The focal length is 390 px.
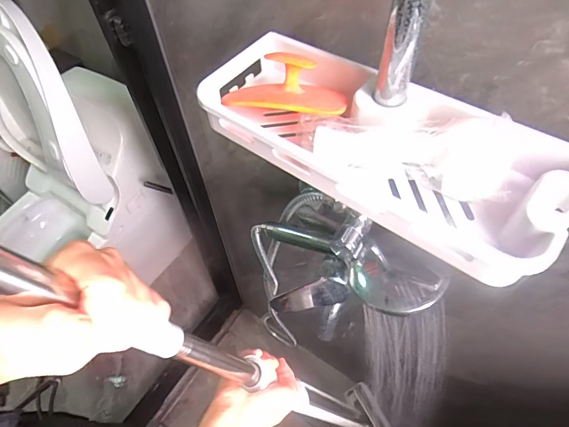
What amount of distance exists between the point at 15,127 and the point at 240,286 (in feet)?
2.560

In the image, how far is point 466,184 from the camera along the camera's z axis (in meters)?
0.290

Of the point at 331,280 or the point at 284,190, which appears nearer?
the point at 331,280

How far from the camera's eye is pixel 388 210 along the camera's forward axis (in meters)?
0.277

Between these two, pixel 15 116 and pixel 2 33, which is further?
pixel 15 116

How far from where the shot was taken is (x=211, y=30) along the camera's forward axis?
0.456m

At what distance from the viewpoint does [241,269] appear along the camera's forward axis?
3.437 feet

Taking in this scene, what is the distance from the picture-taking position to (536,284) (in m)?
0.471

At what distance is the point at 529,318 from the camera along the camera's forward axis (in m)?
0.519

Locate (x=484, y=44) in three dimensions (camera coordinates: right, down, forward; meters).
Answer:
(0.153, -0.130, 0.314)

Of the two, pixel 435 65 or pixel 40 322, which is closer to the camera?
pixel 40 322

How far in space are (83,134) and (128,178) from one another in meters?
0.172

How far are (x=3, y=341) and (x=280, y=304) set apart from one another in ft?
1.072

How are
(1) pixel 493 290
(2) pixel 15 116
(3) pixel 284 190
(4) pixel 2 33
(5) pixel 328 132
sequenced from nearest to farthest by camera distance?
(5) pixel 328 132 < (1) pixel 493 290 < (3) pixel 284 190 < (4) pixel 2 33 < (2) pixel 15 116

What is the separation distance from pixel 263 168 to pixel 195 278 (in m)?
1.034

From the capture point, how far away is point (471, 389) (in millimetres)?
755

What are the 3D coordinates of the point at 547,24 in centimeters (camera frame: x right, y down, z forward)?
(17.8, -12.9, 28.1)

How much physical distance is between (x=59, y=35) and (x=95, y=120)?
0.414 meters

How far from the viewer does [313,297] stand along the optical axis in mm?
459

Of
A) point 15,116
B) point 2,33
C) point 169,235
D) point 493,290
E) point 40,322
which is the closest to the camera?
point 40,322

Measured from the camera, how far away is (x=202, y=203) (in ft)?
3.293

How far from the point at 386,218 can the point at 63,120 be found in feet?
2.760

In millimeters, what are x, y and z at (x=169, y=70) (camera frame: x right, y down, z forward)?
(-175, -215, 572)
